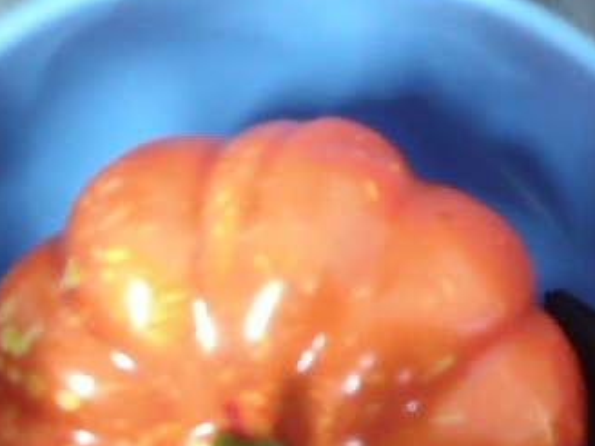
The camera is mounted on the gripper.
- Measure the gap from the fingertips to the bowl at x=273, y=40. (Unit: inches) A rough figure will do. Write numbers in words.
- Two inches
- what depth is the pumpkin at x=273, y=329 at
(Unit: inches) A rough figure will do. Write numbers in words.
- Three inches
